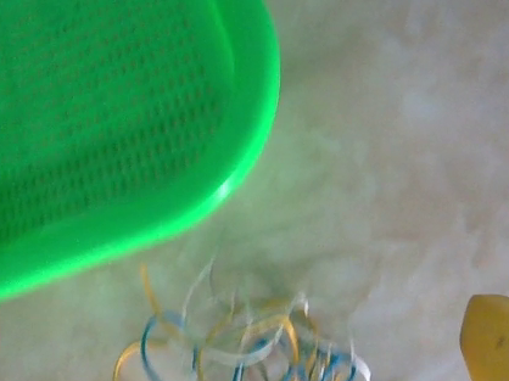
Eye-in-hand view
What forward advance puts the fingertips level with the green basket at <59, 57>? Something like 0.242m.
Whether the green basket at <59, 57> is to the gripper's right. no
